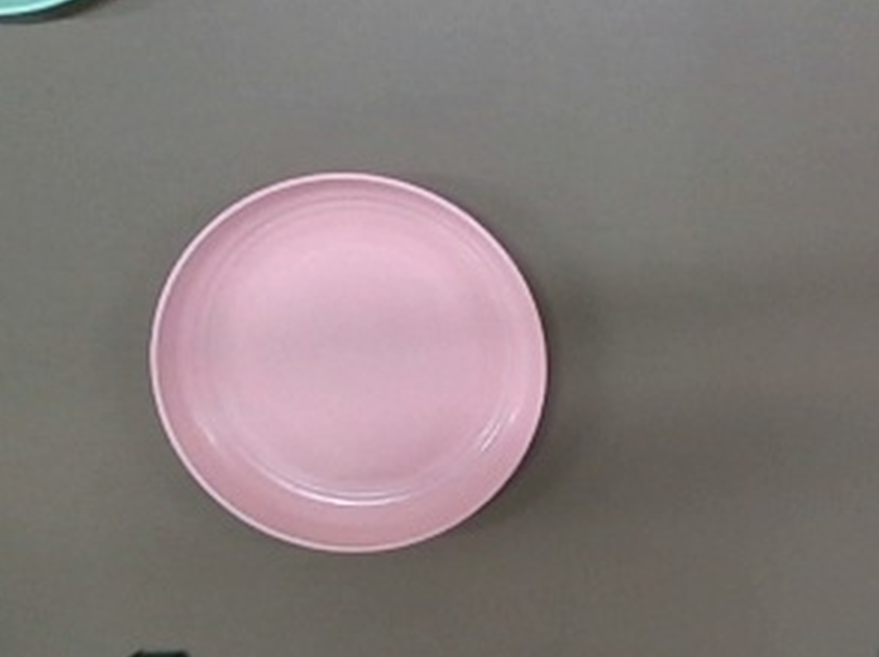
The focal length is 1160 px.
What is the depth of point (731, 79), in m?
0.592
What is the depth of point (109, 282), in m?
0.596
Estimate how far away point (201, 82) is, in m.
0.582
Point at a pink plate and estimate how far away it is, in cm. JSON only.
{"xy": [345, 353], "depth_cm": 60.4}
